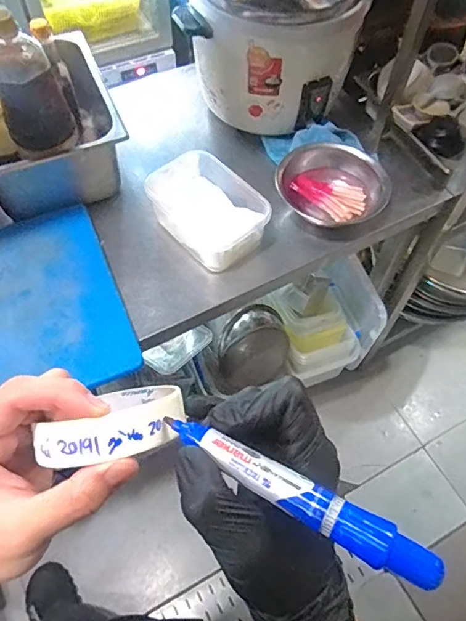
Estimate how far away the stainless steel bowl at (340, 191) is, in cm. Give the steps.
Endpoints: (275, 185), (391, 185)
True size ≈ 20.5 cm
Size in the image = 391 − 275 = 116 px
Focal length ≈ 490 px
Distance = focal length × true size / size in the image = 490 × 20.5 / 116 = 86.6 cm
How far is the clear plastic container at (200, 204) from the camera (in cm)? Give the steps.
Endpoints: (160, 166), (251, 252)
True size ≈ 21.7 cm
Size in the image = √((251 − 160)² + (252 − 166)²) = 125 px
Distance = focal length × true size / size in the image = 490 × 21.7 / 125 = 85.1 cm
